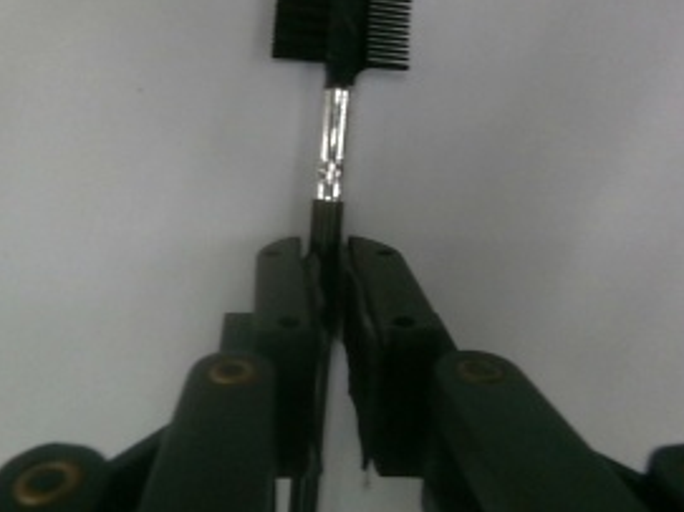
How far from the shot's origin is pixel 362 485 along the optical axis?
4.42 inches

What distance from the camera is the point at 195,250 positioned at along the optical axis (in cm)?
10.1

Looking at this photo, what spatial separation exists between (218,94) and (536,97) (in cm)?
5.9

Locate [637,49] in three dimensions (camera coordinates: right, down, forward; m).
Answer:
(0.054, -0.038, 0.108)

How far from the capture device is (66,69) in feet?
0.303

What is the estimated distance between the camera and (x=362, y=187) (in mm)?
104

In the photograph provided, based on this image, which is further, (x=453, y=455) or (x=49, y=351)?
(x=49, y=351)

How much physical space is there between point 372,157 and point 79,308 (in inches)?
2.46

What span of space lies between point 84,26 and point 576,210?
3.85 inches

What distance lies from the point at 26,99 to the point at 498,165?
8.8 cm

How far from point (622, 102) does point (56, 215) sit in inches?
4.25

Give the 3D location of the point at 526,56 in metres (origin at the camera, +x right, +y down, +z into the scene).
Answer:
(0.033, -0.037, 0.105)

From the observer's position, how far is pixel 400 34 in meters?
0.100

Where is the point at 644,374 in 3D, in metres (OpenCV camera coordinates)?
(0.061, 0.024, 0.119)

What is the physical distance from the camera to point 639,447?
0.399ft

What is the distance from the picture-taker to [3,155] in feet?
0.304

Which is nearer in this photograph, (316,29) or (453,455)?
(453,455)

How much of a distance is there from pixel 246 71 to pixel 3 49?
43 mm

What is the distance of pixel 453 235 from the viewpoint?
0.108m

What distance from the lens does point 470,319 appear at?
0.111 meters

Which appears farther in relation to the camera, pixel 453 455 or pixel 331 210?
pixel 331 210
